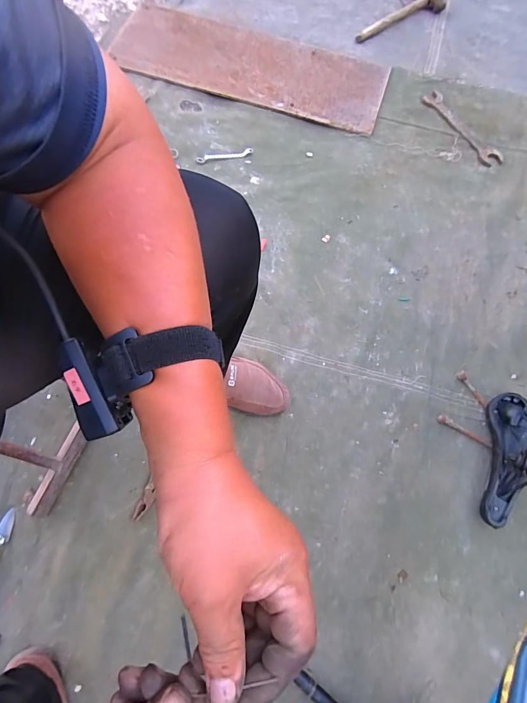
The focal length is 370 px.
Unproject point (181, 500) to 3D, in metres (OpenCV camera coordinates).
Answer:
(-0.044, 0.081, 0.196)

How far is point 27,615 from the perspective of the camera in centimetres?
59.8

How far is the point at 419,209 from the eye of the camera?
0.87 metres

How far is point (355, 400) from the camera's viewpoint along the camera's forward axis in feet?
2.41

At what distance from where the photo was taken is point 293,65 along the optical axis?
1.03m

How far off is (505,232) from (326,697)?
972 millimetres

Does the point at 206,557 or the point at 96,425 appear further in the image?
the point at 96,425

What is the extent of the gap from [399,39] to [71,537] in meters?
1.45

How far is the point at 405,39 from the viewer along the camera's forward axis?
1045mm

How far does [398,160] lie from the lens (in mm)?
929

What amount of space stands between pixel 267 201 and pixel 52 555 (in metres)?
0.85

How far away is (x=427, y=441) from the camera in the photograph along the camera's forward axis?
0.71 metres

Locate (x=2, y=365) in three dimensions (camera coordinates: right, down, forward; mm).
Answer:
(-270, 15, 375)

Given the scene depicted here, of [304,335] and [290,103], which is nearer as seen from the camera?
[304,335]

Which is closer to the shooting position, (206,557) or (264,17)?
(206,557)

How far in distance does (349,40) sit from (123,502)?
4.208 ft

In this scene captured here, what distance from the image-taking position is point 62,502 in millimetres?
672

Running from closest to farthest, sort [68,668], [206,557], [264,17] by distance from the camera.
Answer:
1. [206,557]
2. [68,668]
3. [264,17]

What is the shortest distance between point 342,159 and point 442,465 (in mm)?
741

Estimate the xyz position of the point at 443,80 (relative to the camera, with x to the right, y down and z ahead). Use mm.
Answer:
(468, -705, 996)

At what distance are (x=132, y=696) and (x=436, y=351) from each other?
736 mm

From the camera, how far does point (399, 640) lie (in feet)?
1.98

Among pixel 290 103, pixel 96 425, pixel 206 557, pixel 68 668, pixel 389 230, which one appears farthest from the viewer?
pixel 290 103
